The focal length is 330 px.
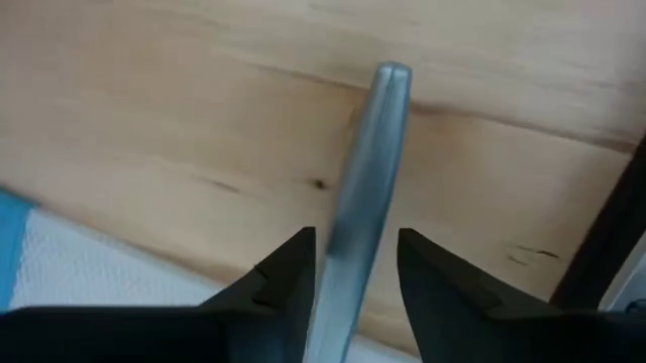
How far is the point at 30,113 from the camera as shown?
0.131 meters

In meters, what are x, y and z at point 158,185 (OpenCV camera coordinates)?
(-0.070, 0.000, 0.138)

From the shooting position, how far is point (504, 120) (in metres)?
0.122

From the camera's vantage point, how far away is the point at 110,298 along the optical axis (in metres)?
0.160

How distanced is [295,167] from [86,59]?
8.9 cm

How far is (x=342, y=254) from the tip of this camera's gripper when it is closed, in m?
0.019

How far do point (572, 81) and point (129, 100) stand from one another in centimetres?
16.6

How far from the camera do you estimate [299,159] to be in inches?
5.18

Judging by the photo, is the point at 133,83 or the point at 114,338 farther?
the point at 133,83

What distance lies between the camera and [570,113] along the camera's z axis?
0.120 meters

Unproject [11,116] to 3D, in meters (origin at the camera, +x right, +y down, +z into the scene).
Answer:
(-0.127, -0.027, 0.131)

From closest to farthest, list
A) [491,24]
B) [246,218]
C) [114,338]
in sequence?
[114,338] < [491,24] < [246,218]

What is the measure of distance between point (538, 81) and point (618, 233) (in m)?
0.067

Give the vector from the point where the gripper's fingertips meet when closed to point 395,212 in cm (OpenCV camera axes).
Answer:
(1.9, -0.7, 2.7)

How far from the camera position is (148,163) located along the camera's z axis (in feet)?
0.445

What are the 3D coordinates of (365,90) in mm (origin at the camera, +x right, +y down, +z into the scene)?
(15, -35, 121)

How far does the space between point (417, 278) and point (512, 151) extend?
0.073 m

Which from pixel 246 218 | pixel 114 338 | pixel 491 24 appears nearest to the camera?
pixel 114 338

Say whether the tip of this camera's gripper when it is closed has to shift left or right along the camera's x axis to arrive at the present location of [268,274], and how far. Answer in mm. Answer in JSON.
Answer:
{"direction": "left", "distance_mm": 22}

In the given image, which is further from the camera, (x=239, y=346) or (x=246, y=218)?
(x=246, y=218)

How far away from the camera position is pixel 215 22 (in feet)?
0.381

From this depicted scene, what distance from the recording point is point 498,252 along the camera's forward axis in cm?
14.1

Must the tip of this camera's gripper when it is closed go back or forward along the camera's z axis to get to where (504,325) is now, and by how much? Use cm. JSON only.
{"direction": "back", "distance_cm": 5.7}

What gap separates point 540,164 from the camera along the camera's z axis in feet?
0.417

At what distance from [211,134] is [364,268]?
0.080 m

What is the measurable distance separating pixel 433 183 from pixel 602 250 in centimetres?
7.1
